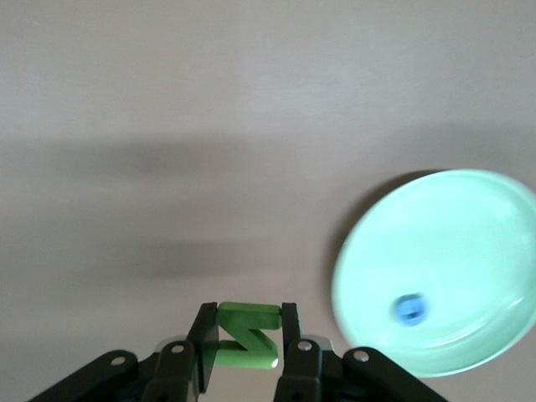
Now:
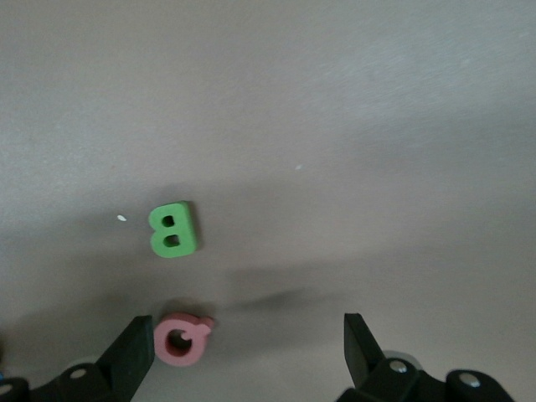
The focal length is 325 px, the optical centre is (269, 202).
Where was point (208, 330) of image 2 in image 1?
out of view
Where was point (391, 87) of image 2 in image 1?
[11, 205]
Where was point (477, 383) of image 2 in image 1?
on the gripper
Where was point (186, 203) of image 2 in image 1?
out of view
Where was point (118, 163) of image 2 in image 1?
out of view
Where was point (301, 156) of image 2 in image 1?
out of view
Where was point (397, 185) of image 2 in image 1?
[18, 265]
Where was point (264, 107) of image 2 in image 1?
out of view
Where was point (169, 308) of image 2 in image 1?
out of view
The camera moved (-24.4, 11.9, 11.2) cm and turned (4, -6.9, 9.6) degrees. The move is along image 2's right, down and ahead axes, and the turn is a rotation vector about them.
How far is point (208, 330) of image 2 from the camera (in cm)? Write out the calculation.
Same point in image 1: out of view, so can't triangulate
Estimated depth ~ 19.6 cm
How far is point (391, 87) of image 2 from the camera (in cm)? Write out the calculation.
Same point in image 1: (11, 205)
Lens distortion: small
Without the rotation = (11, 205) rotated by (-4, 6.9, -9.6) degrees = (73, 263)
Shift in x = 73 - 391 = -318 px
Pixels from centre = 73 - 269 = -196 px
Depth = (focal length * move right - pixels from centre * move ahead) / shift = (325 * (-24.4) - (-196) * 11.2) / (-318) = (-7930 - (-2195.2)) / (-318) = -5734.8 / (-318) = 18.0 cm
